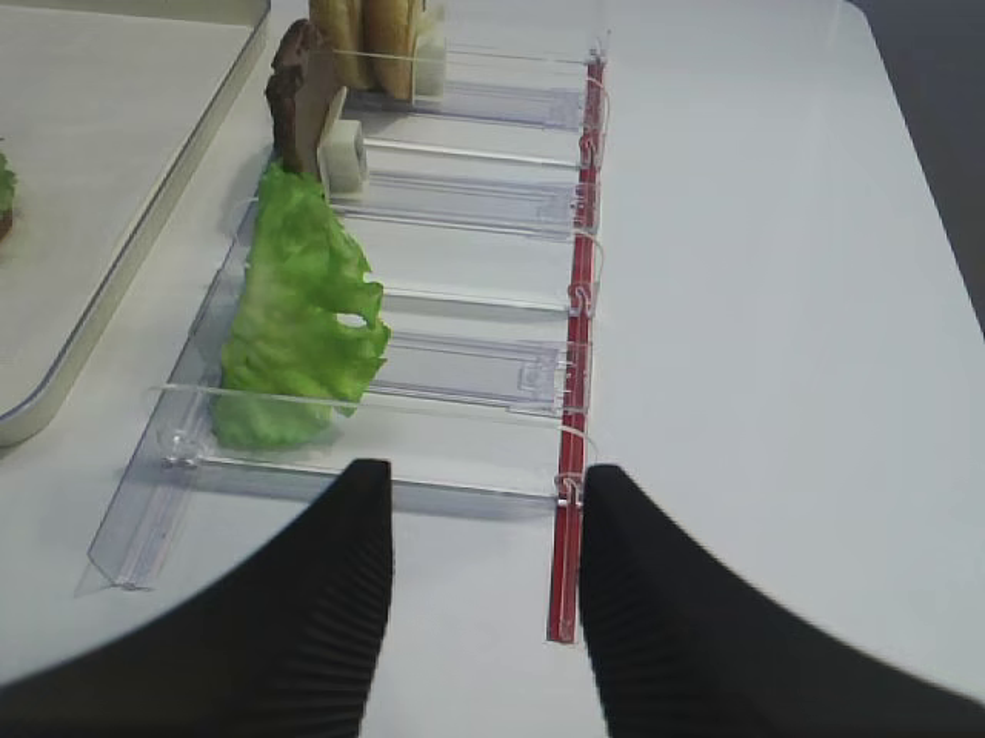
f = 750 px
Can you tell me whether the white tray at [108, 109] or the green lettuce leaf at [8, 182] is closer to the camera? green lettuce leaf
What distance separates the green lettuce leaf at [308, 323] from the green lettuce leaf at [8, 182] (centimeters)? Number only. 21.2
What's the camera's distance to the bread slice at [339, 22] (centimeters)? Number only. 41.5
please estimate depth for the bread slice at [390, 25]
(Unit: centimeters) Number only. 41.7
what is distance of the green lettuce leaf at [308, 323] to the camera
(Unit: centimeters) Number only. 29.8
